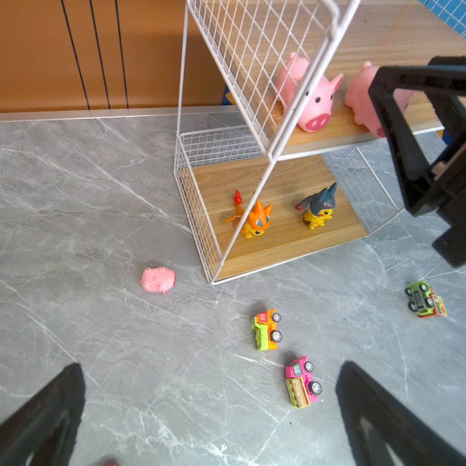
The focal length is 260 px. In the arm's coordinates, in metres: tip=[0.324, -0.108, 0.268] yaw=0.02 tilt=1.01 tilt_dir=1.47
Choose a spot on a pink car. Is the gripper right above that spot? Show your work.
Pink car: pixel (302, 381)
Going straight down, the gripper lands at: (172, 389)
Gap right in the picture ≈ 0.153 m
Gap up in the picture ≈ 0.006 m
Picture right, in the arm's axes = (cos(yaw), sin(yaw)) = (cos(0.02), sin(0.02)) = (1.000, 0.020)
Picture up, in the arm's axes = (-sin(yaw), cos(yaw)) = (-0.020, 1.000)
Move = gap right * picture right + gap up * picture up = 0.153 * (1.000, 0.020) + 0.006 * (-0.020, 1.000) = (0.153, 0.009) m
Target = tip + move = (0.324, -0.108) + (0.153, 0.009) = (0.477, -0.099) m
Length of the move = sqrt(0.153^2 + 0.009^2) = 0.153 m
Lined up (within 0.02 m)? 0.153 >= 0.02, so no
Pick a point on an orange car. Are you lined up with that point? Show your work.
Orange car: pixel (267, 329)
Going straight down, the gripper lands at: (172, 389)
Gap right in the picture ≈ 0.115 m
Gap up in the picture ≈ 0.061 m
Picture right, in the arm's axes = (cos(yaw), sin(yaw)) = (cos(0.02), sin(0.02)) = (1.000, 0.020)
Picture up, in the arm's axes = (-sin(yaw), cos(yaw)) = (-0.020, 1.000)
Move = gap right * picture right + gap up * picture up = 0.115 * (1.000, 0.020) + 0.061 * (-0.020, 1.000) = (0.114, 0.063) m
Target = tip + move = (0.324, -0.108) + (0.114, 0.063) = (0.438, -0.045) m
Length of the move = sqrt(0.114^2 + 0.063^2) = 0.130 m
Lined up (within 0.02 m)? 0.130 >= 0.02, so no
